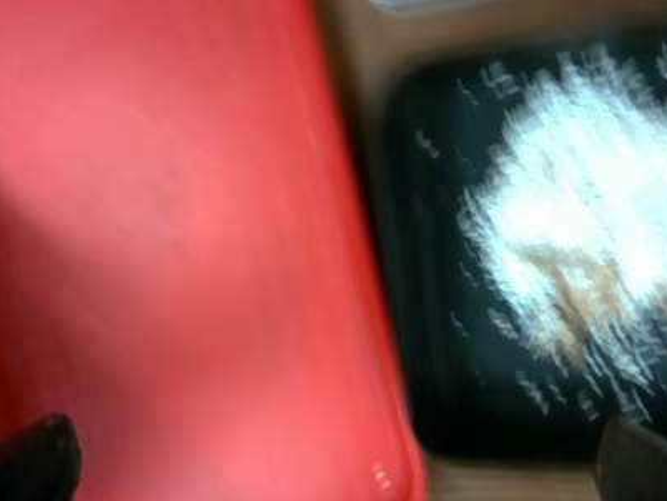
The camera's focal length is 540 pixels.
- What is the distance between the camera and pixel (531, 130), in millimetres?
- 247 mm
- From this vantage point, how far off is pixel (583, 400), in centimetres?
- 26.3 cm
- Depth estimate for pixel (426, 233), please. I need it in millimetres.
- 272 mm
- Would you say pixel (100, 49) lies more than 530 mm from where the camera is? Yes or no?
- no
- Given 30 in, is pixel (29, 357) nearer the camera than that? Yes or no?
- yes
